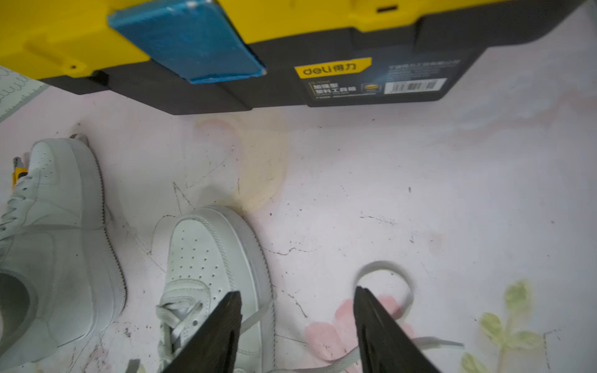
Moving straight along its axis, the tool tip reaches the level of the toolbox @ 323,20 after 5 cm.
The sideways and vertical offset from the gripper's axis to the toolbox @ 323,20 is 1 cm to the right and 11 cm up.
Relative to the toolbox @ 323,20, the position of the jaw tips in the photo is lower.
